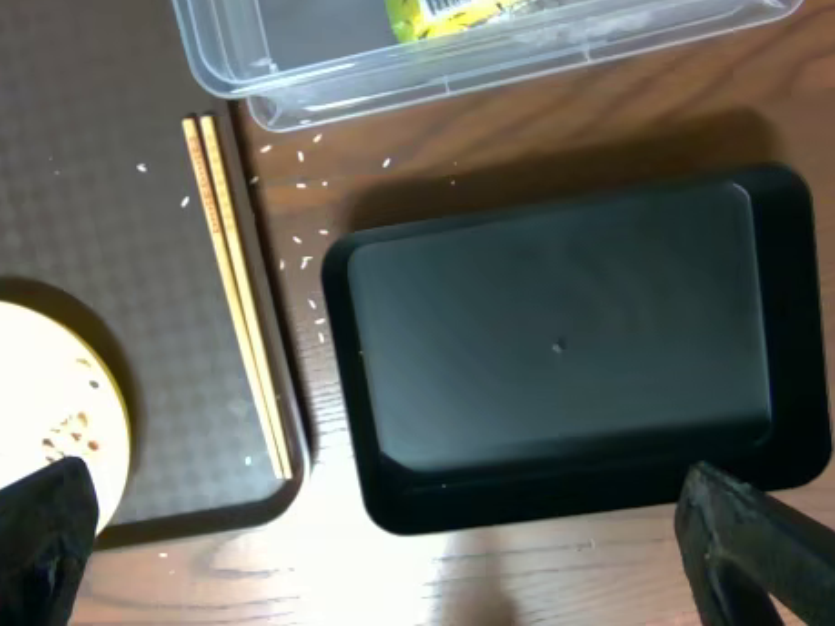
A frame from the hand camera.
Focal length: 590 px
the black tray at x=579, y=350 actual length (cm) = 27.5
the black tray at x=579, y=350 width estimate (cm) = 19.0
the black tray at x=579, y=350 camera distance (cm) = 36.9
